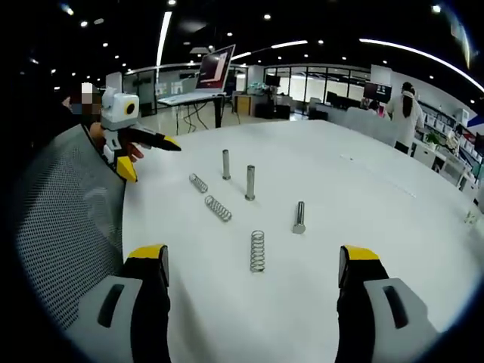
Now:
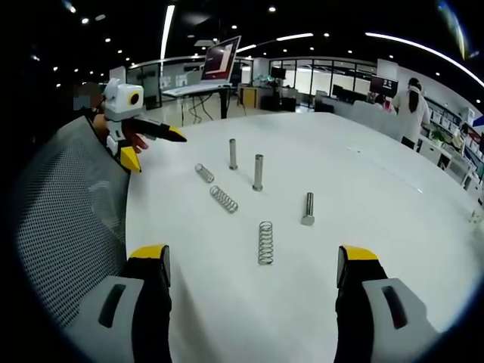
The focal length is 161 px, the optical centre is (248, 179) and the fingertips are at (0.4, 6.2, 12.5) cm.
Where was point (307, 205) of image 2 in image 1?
[298, 214]
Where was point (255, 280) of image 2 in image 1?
[248, 288]
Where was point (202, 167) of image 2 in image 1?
[196, 177]
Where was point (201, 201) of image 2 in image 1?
[196, 210]
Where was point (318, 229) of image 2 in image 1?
[309, 237]
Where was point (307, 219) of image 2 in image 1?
[298, 228]
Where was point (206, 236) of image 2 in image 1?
[201, 244]
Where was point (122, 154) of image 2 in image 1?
[118, 164]
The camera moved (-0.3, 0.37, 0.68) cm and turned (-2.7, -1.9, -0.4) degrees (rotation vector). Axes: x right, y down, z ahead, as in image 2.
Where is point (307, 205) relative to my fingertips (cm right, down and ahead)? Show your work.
In image 1: (298, 214)
Lens distortion: small
Corrected for the turn = (298, 214) rotated by (2.7, 1.9, 0.4) degrees = (303, 207)
Disparity in x = 303 − 307 = -4 px, too small to triangulate
Depth ≈ 21.5 cm
Right of the camera ≈ 8.5 cm
Down from the camera ≈ 3.7 cm
From the fingertips = (right, down, depth) − fingertips = (8.5, 3.7, 21.5) − (0.4, 6.2, 12.5) = (8.1, -2.5, 9.0) cm
Between the fingers? no
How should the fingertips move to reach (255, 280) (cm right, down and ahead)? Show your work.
In image 1: (248, 288)
Lens distortion: too large to triangulate
Depth ≈ 13.4 cm
Right of the camera ≈ 0.7 cm
Down from the camera ≈ 9.9 cm
From the fingertips = (right, down, depth) − fingertips = (0.7, 9.9, 13.4) − (0.4, 6.2, 12.5) = (0.3, 3.7, 0.9) cm
Between the fingers? no
